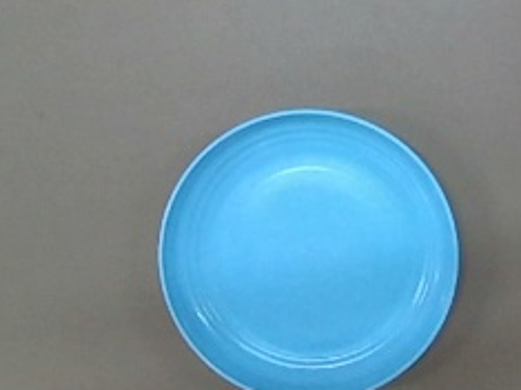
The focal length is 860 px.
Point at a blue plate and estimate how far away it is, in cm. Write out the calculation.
Pixel: (309, 242)
Edge pixels: (160, 257), (457, 257)
Size in the image = 457 − 160 = 297 px
Actual size ≈ 19.7 cm
Depth = focal length × actual size ÷ size in the image = 860 × 19.7 ÷ 297 = 57.0 cm
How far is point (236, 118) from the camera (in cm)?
58.1
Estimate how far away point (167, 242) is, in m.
0.57
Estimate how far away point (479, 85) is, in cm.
57.8
